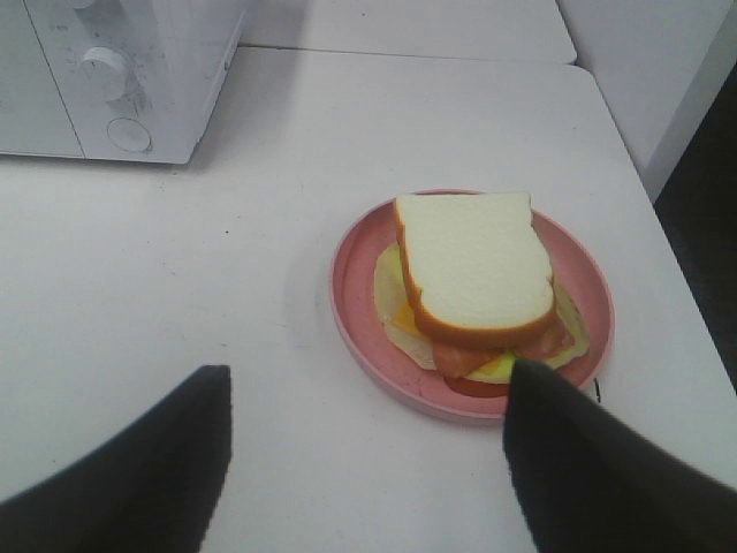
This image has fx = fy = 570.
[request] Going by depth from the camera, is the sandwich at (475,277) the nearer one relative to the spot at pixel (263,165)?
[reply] Yes
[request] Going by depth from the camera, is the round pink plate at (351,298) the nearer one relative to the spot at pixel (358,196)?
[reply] Yes
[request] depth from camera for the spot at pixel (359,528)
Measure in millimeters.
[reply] 339mm
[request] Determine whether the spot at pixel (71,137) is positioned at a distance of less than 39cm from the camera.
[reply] No
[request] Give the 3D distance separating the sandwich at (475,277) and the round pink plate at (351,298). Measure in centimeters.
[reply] 9.7cm
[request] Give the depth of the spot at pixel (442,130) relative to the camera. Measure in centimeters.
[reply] 59.5cm
